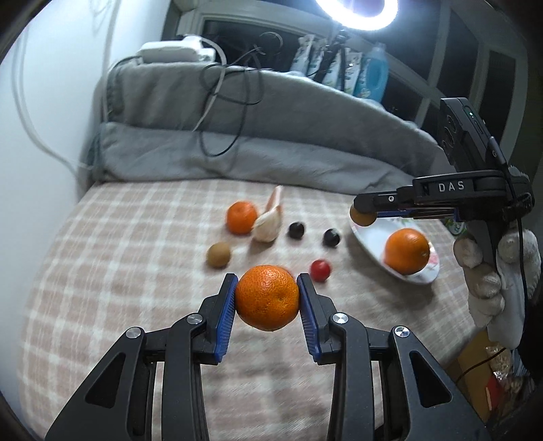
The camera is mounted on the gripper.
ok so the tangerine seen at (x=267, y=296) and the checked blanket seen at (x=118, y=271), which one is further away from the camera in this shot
the checked blanket
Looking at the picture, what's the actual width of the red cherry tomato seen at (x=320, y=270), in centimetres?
2.5 cm
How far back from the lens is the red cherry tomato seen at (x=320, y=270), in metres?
0.220 m
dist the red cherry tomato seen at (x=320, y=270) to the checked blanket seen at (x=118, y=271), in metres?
0.219 m
